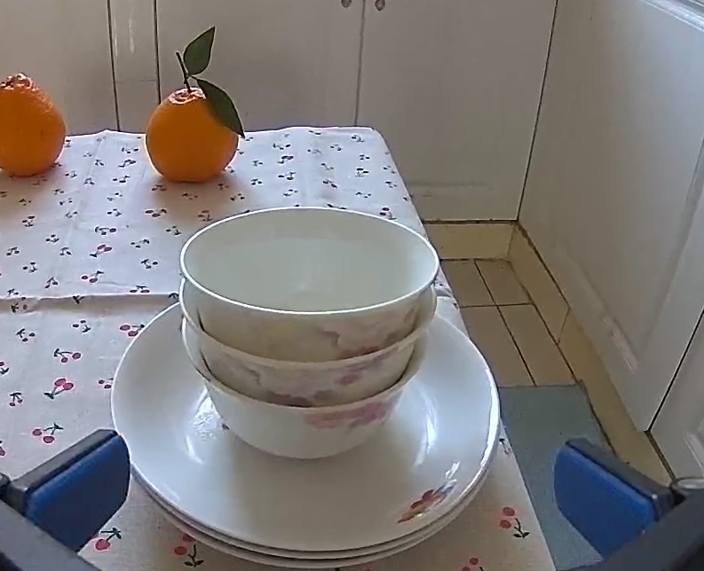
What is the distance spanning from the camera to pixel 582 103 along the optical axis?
1135 mm

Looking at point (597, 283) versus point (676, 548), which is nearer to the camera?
point (676, 548)

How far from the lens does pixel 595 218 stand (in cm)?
112.0

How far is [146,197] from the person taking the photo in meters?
0.550

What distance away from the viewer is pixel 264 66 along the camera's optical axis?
1.200m

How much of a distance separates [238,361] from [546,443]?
0.925 metres

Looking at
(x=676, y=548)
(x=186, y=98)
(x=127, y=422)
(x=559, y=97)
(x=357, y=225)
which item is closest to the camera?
(x=676, y=548)

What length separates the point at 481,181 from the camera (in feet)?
4.621

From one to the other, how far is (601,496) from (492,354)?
117.2 cm

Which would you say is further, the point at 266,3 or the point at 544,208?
the point at 544,208

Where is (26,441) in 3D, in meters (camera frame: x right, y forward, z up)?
(-0.176, 0.320, -0.084)

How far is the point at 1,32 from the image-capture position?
42.10 inches

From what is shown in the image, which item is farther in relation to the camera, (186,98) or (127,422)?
(186,98)

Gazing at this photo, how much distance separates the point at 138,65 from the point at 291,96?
0.998 ft

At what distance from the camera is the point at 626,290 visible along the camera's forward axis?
3.328 ft

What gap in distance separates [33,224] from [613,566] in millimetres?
532

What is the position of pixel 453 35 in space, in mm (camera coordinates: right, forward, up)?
(196, 1207, 483)

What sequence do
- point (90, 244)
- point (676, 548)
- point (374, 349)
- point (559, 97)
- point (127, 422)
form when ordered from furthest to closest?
1. point (559, 97)
2. point (90, 244)
3. point (127, 422)
4. point (374, 349)
5. point (676, 548)

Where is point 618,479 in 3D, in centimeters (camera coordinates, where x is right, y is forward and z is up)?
(4.7, 10.6, -3.4)

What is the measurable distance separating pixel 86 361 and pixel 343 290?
0.576 feet

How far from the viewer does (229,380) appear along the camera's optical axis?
0.262 m

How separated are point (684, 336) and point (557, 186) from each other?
50.5 cm

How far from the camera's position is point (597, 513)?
0.366 ft
